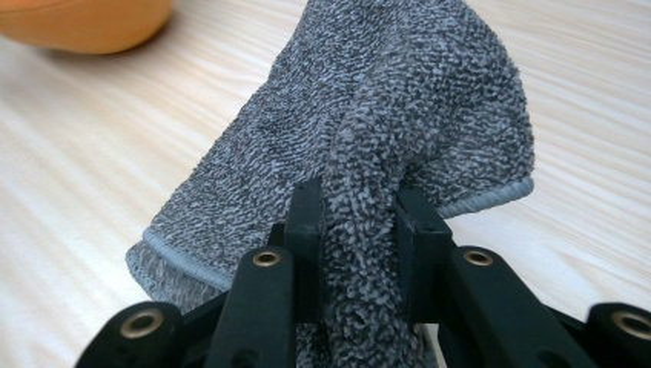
the spot at pixel (223, 25) distance from lens (centimetres): 28.1
depth of the grey terry cloth at (384, 115) (centimetres): 8.8
the spot at pixel (263, 319) depth (centimetres): 5.3
the spot at pixel (23, 236) distance to camera (centimetres): 20.2
the spot at pixel (462, 344) distance from viewpoint (centimetres): 6.4
estimated depth of the spot at pixel (447, 85) (centimetres): 9.0
